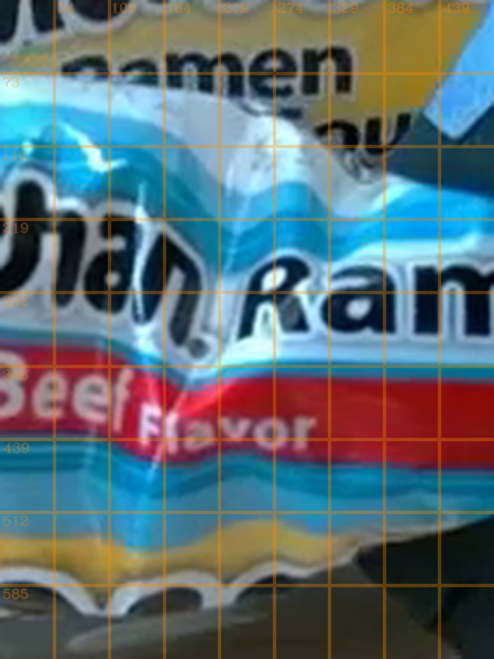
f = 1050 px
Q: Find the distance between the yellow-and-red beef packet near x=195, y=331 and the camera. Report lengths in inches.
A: It's about 2.6 in away.
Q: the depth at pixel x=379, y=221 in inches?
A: 2.6 in.
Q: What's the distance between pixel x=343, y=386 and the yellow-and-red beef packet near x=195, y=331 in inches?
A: Straight line: 0.4 in.
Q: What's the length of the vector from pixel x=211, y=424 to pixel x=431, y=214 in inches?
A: approx 0.7 in
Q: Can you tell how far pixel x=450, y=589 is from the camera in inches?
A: 2.8 in, roughly.
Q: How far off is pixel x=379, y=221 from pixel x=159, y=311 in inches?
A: It's about 0.6 in.
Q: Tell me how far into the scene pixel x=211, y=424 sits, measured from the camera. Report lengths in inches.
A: I'd estimate 2.5 in.
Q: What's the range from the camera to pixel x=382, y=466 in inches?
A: 2.5 in or so.
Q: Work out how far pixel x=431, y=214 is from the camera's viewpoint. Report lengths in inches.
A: It's 2.6 in away.
